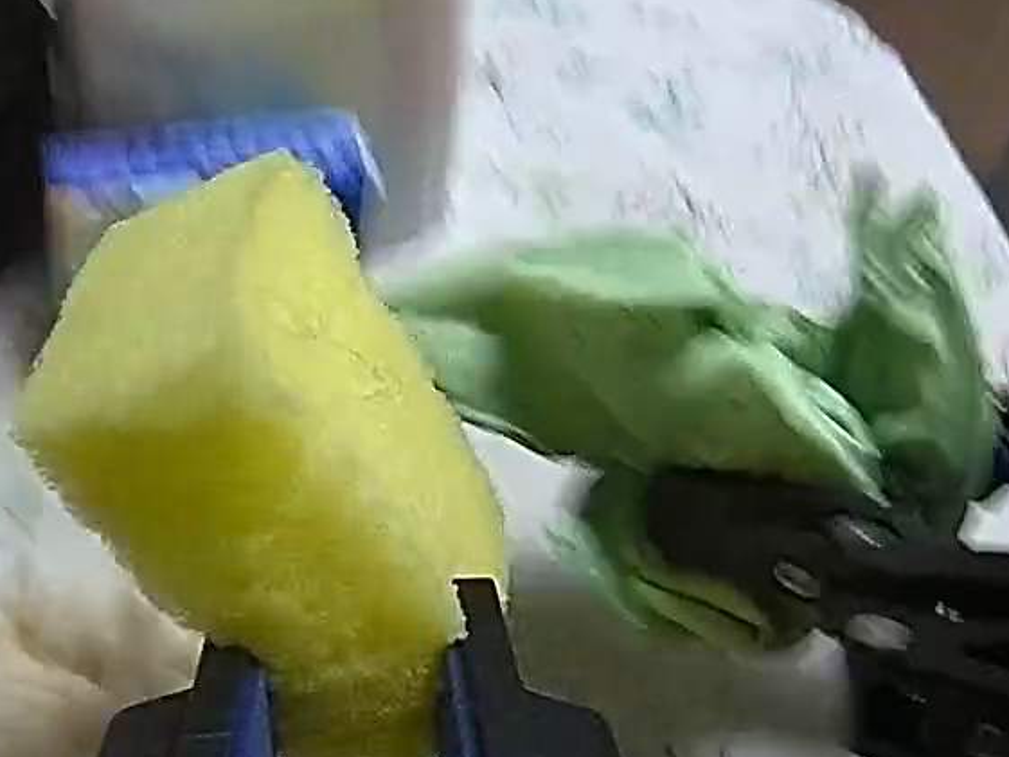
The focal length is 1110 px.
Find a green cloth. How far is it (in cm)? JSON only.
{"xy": [625, 356], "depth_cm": 18.2}
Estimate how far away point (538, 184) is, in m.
0.351
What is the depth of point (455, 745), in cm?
9.4
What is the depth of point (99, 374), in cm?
9.5
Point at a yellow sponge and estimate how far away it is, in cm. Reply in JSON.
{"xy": [234, 412], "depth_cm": 9.1}
